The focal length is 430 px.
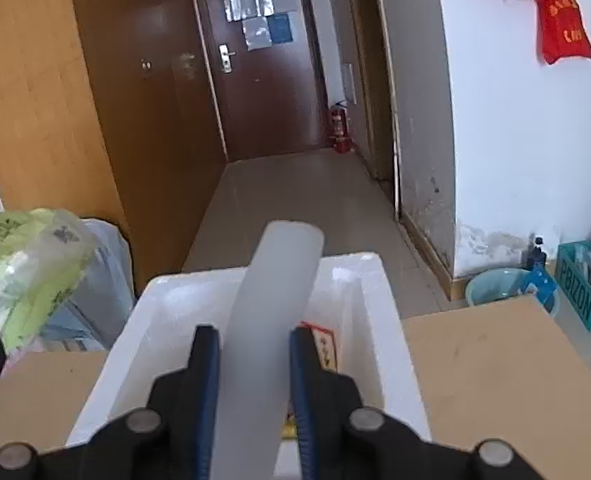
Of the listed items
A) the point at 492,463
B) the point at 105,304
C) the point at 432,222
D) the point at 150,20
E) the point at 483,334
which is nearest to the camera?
the point at 492,463

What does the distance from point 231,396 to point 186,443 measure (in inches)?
1.78

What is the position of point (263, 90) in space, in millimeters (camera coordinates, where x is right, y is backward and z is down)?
(-277, -3773, -1365)

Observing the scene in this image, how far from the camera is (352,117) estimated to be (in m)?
3.571

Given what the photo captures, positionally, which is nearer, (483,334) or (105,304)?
(483,334)

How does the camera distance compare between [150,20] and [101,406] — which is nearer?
[101,406]

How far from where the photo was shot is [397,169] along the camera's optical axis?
2.275m

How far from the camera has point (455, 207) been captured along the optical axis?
152.2 centimetres

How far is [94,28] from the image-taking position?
4.621 feet

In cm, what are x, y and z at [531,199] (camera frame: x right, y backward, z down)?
(93.6, -151.0, -15.0)

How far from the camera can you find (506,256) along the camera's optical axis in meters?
1.618

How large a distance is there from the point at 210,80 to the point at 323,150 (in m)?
1.232

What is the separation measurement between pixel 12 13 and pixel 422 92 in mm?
1671

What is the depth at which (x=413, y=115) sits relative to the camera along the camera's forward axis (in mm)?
1822

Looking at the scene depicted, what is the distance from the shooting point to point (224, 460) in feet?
0.359

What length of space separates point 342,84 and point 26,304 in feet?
12.876

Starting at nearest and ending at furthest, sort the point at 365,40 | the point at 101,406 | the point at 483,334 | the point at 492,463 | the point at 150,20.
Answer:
the point at 492,463
the point at 101,406
the point at 483,334
the point at 150,20
the point at 365,40

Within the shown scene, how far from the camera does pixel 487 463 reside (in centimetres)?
6.8

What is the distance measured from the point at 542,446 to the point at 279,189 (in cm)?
294.5

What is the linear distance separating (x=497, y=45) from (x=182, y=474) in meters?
1.556

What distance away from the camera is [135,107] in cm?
181.0

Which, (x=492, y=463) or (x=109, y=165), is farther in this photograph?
(x=109, y=165)

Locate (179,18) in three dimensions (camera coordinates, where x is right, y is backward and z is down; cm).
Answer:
(-83.2, -280.0, -164.2)
